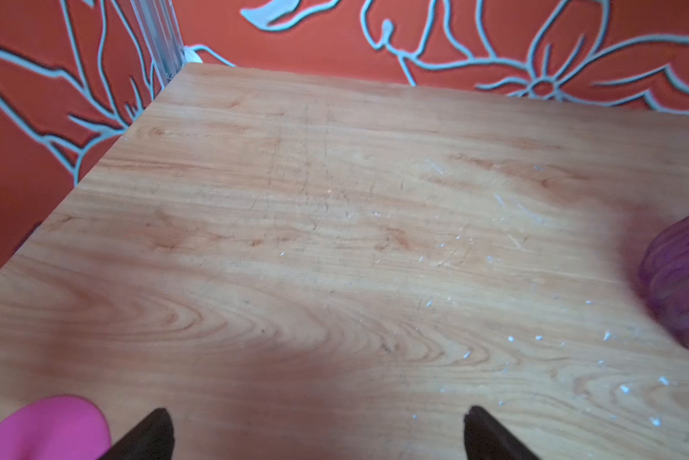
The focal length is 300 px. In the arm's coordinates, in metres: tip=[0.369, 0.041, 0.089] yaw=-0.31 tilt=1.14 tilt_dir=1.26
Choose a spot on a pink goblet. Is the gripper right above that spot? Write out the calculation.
Pink goblet: at (19, 457)
Spot straight below the gripper: (313, 458)
Offset right in the picture ~ -0.148 m
Offset up in the picture ~ 0.001 m
Picture right, in the arm's axes = (cos(yaw), sin(yaw)) = (cos(-0.31), sin(-0.31)) = (0.952, -0.305)
Picture up, in the arm's axes = (-sin(yaw), cos(yaw)) = (0.305, 0.952)
Move = offset right * picture right + offset up * picture up = -0.148 * (0.952, -0.305) + 0.001 * (0.305, 0.952) = (-0.141, 0.046) m
Goal = tip + move = (0.369, 0.041) + (-0.141, 0.046) = (0.228, 0.087) m
Distance to move = sqrt((-0.141)**2 + 0.046**2) = 0.148 m
Lined up (within 0.02 m)? 0.148 >= 0.02, so no
